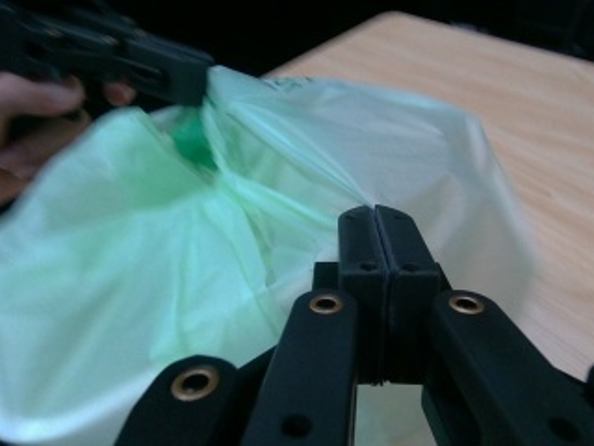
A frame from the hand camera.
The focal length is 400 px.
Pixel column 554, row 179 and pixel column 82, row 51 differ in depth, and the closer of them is pixel column 82, row 51.
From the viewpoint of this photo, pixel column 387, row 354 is 0.080 meters away.
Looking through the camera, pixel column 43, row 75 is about 0.196 meters away.
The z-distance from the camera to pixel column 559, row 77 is 0.400 meters.
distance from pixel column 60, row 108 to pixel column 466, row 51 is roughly 0.456 meters
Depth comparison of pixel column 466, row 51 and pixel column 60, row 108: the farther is pixel column 466, row 51.
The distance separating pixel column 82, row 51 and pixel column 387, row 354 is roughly 0.193 meters.
